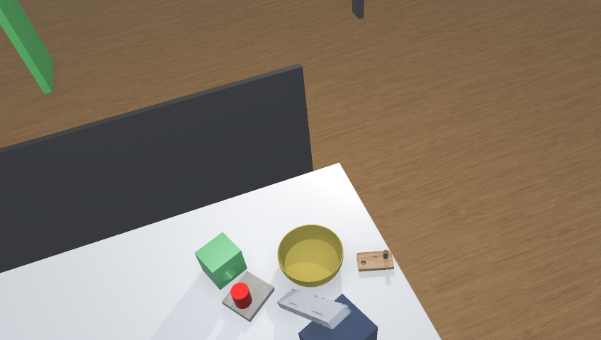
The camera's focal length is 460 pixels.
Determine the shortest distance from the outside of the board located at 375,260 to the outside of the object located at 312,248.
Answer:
Around 3.7 centimeters
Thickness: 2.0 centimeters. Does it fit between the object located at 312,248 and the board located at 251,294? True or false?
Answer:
True
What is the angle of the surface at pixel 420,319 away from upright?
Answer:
Around 90°
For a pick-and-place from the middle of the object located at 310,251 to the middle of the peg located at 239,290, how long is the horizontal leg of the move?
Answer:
Around 17.8 centimeters
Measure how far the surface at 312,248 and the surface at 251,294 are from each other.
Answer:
Around 18.0 centimeters
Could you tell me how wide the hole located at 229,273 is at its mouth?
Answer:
Around 3.9 centimeters
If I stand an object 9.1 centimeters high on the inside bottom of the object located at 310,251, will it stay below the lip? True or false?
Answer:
False
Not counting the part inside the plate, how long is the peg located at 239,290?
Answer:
Around 4.5 centimeters
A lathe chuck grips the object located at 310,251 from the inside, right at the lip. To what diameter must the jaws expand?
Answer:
Around 14.6 centimeters
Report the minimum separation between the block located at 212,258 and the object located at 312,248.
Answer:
Around 7.7 centimeters
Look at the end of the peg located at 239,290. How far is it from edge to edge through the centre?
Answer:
Around 3.9 centimeters
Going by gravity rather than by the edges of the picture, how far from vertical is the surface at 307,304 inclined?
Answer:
Around 44°
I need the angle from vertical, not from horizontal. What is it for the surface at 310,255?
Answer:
Around 90°
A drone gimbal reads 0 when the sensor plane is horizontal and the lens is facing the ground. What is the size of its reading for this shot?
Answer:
Around 42°
